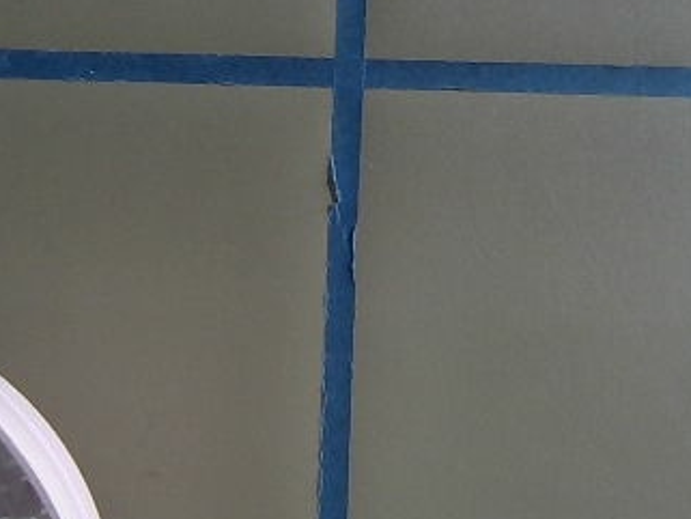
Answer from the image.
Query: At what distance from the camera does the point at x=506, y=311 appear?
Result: 33.7 cm
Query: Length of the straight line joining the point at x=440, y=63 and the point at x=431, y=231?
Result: 5.7 cm
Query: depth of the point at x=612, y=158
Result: 33.2 cm
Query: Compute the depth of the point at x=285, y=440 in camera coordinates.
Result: 34.4 cm
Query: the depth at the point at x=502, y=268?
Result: 33.7 cm
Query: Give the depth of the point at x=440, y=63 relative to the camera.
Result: 33.4 cm
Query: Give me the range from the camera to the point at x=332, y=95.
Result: 33.7 cm
